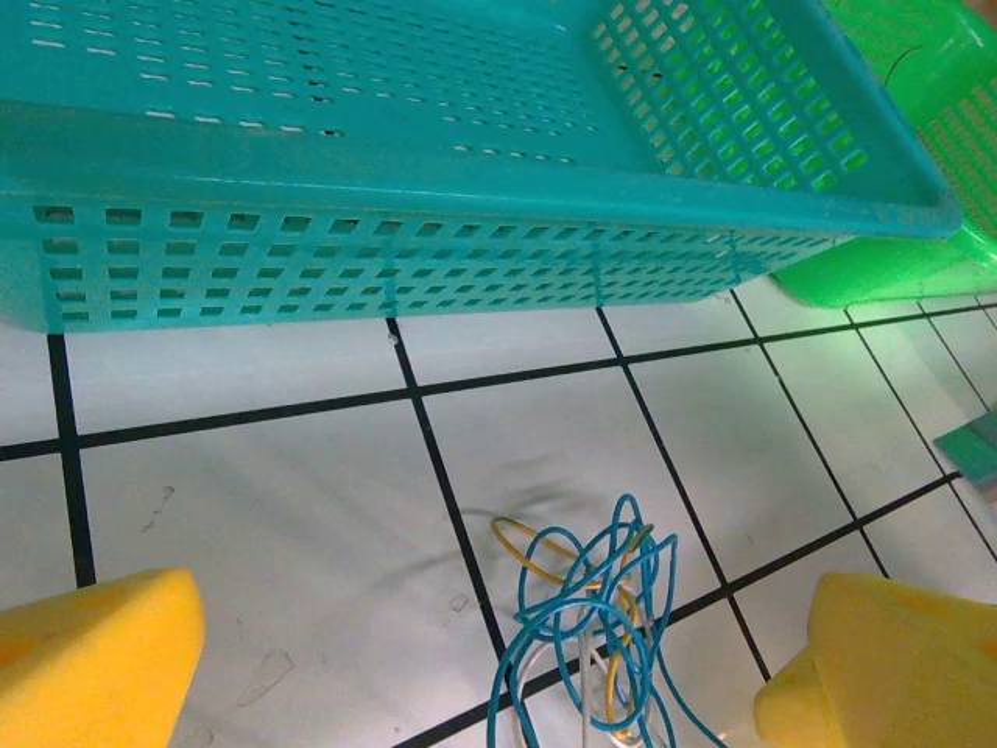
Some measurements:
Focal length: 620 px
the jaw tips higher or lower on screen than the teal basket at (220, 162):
lower
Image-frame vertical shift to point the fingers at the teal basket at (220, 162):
up
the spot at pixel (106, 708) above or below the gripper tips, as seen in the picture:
below
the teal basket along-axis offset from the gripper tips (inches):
1
